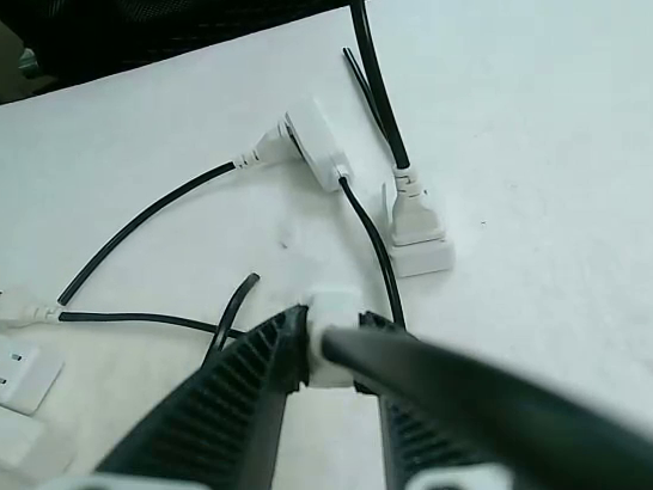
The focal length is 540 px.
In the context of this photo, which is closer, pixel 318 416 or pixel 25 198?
pixel 318 416

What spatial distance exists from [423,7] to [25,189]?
0.297 meters

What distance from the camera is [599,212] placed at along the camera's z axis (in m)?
0.245

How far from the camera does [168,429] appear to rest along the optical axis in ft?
0.299

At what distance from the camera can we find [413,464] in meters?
0.083

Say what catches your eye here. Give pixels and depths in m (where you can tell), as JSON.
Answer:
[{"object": "seated plug", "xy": [414, 215], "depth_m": 0.227}, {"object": "white connector", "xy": [333, 308]}]

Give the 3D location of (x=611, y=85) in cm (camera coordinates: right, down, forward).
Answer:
(14.9, -8.3, 28.1)

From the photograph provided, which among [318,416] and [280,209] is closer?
[318,416]

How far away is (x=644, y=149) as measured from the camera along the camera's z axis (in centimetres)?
25.5

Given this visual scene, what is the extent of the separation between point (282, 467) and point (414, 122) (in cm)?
19.4

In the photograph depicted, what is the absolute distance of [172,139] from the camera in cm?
36.2

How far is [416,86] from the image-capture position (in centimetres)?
32.3

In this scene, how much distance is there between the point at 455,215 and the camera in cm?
26.8

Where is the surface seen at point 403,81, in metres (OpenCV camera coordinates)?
(0.047, -0.099, 0.329)

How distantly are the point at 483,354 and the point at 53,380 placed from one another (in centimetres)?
21.1

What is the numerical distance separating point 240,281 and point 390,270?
0.083m

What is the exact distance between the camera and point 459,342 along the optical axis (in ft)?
0.765
